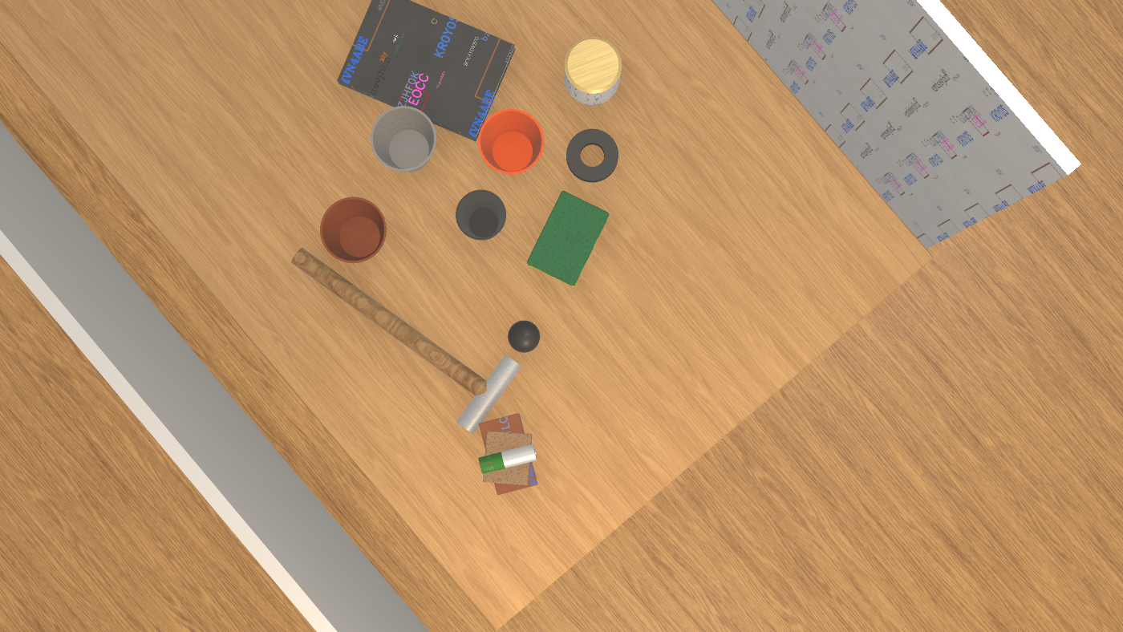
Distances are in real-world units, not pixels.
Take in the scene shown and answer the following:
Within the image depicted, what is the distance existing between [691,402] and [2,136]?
1344 mm

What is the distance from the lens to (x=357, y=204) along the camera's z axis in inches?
116.13

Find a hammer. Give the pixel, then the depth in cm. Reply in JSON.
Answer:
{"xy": [416, 342], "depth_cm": 298.8}

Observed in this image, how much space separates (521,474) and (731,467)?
1.019m

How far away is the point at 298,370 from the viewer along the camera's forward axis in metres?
3.011

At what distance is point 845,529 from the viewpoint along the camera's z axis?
12.446 feet

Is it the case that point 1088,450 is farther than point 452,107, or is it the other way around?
point 1088,450

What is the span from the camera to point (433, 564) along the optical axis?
12.431 ft

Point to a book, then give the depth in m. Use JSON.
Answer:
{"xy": [427, 64], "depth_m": 3.002}

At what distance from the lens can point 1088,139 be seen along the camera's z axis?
3831 millimetres

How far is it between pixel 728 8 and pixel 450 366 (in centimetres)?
92.9

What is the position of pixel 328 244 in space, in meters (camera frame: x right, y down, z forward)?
(-0.302, -0.093, 2.938)

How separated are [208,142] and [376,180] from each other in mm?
230

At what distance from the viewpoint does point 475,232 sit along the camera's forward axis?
9.900ft

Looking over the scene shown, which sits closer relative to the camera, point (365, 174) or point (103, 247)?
point (365, 174)

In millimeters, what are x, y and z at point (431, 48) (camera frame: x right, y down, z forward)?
(-171, -354, 3003)

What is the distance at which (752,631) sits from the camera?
3784 mm

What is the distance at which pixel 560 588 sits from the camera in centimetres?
378.7
